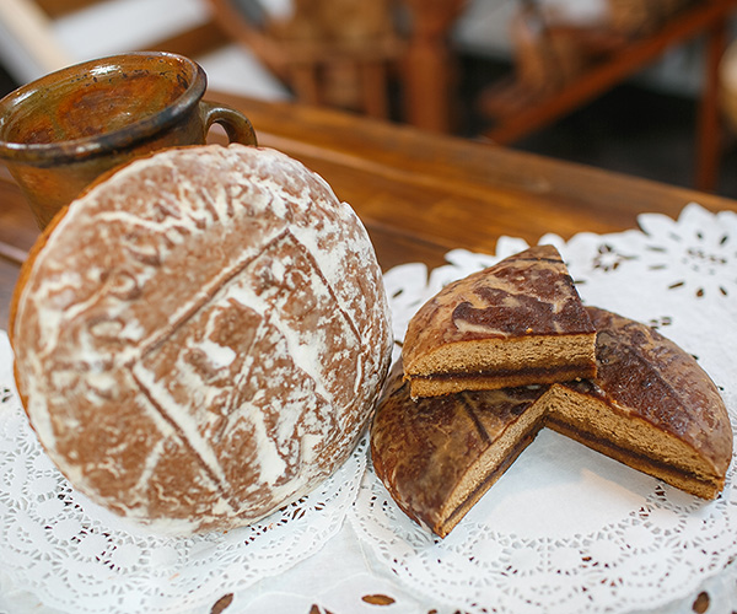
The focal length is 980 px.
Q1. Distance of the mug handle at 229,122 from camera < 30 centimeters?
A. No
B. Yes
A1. A.

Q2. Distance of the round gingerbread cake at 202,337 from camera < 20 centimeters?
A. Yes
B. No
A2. B.

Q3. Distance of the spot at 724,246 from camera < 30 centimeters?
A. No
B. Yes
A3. A.

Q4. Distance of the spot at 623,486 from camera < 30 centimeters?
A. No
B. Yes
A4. A.

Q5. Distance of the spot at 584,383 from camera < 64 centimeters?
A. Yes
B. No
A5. A.

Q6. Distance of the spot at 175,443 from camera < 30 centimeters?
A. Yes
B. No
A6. B.

